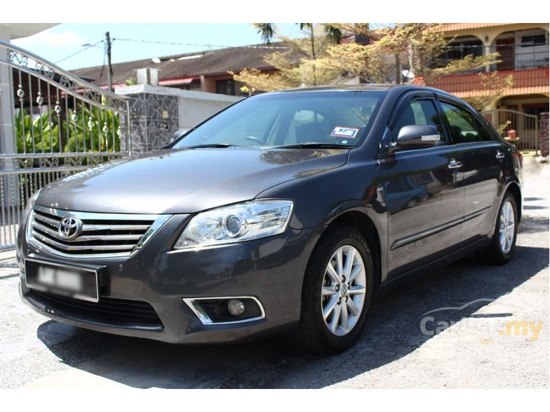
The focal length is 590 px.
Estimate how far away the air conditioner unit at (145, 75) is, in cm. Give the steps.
Endpoints: (135, 76), (158, 76)
True size ≈ 35.1 cm
Size in pixels = 158 - 135 = 23 px
Distance = focal length × true size / size in pixels = 590 × 35.1 / 23 = 900.4 cm
